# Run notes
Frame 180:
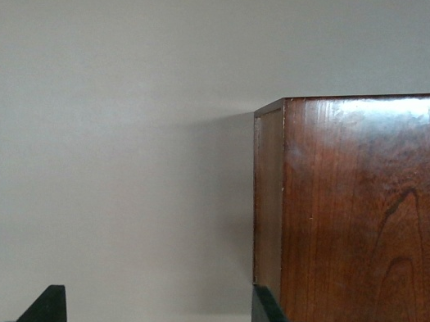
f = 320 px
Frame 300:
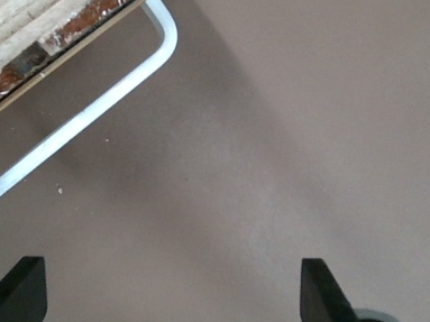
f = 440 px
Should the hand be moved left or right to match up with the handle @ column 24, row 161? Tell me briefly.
Left for the handle @ column 24, row 161.
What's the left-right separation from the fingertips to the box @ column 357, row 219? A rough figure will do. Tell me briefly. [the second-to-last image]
24 centimeters to the right or so.
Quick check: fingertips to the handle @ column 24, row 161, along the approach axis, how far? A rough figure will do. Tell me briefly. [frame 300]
Around 7 centimeters to go.
